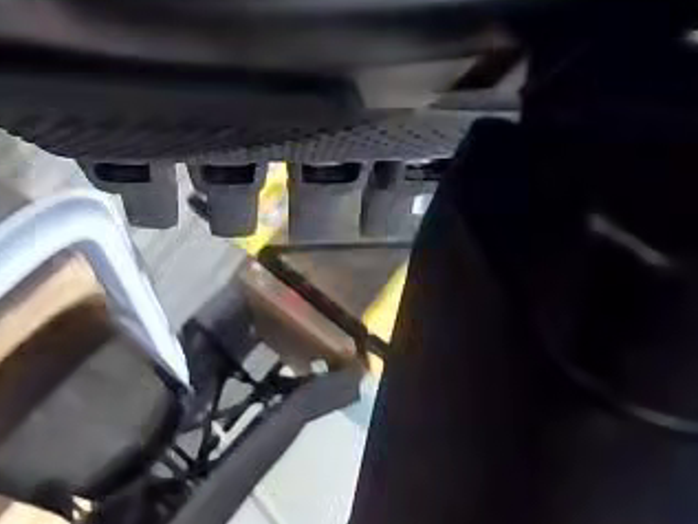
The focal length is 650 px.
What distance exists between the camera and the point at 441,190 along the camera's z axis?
61mm

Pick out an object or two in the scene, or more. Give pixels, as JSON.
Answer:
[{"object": "housing", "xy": [71, 401]}]

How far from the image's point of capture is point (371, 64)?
0.176ft

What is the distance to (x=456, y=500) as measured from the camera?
58 millimetres

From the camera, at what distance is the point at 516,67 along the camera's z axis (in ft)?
0.187

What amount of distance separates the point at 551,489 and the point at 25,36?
5.3cm

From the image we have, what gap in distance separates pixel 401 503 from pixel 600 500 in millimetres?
21

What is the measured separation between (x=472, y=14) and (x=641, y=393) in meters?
0.029

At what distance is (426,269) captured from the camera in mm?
61

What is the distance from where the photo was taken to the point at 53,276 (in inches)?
16.80

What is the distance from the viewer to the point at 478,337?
2.15 inches

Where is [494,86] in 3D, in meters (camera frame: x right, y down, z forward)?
(0.013, -0.015, 0.060)

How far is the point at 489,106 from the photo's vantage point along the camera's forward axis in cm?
6.6

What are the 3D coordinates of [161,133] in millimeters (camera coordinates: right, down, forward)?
(-20, -13, 67)

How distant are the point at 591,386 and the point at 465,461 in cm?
1.4
